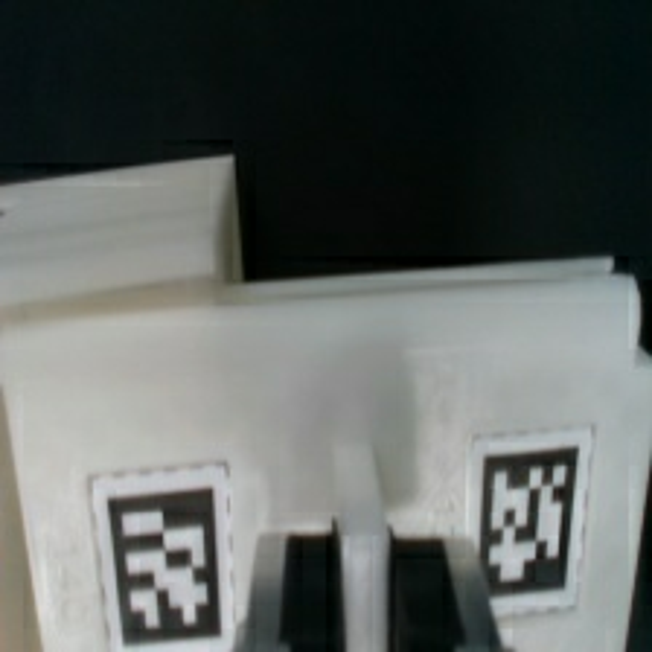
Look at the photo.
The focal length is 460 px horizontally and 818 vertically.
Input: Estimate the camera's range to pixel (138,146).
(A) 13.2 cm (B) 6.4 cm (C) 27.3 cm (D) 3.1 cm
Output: (A) 13.2 cm
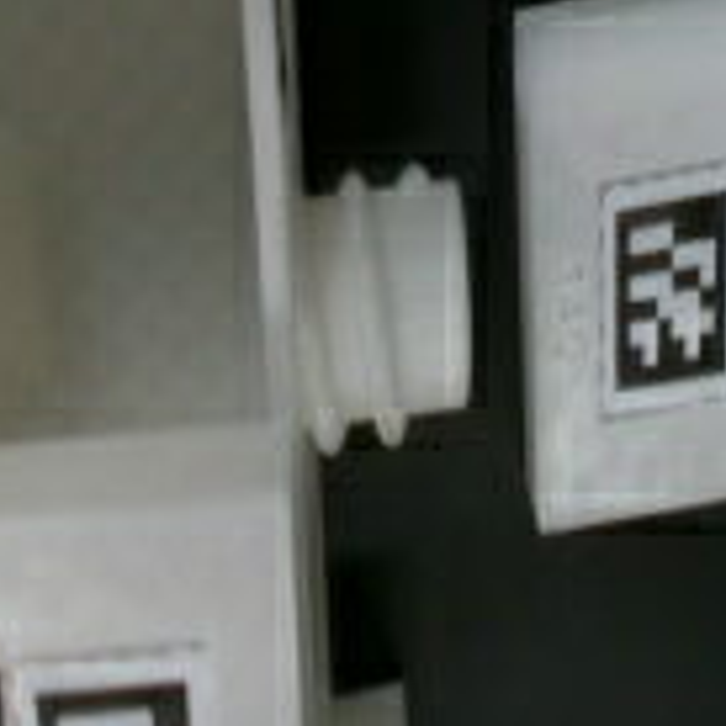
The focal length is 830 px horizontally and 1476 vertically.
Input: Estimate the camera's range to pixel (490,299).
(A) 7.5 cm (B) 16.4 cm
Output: (B) 16.4 cm
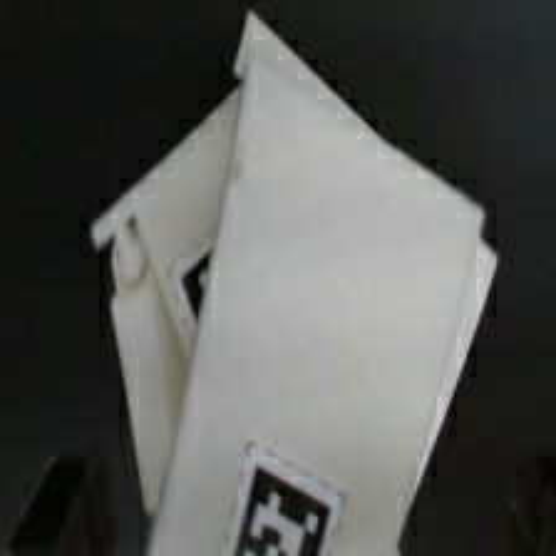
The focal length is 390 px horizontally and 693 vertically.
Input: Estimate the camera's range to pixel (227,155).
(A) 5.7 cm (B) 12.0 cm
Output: (B) 12.0 cm
